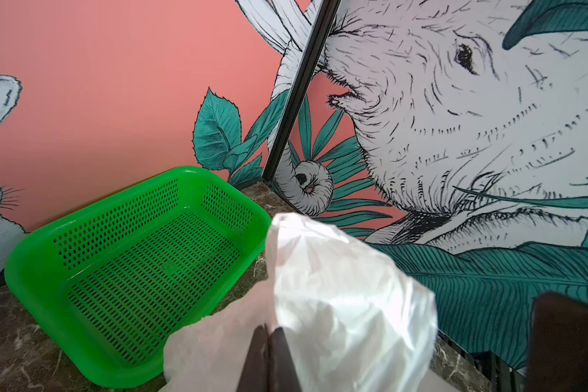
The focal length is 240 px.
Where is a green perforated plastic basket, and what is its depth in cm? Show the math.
Pixel: (113, 221)
Edges: (58, 345), (205, 170)
Size in the image = √((205 - 58)² + (345 - 170)²) = 229 px
Physical size ≈ 38.6 cm
Depth = focal length × physical size / size in the image = 240 × 38.6 / 229 = 40.5 cm
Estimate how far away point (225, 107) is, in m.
0.571
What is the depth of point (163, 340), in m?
0.382
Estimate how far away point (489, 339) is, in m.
0.565
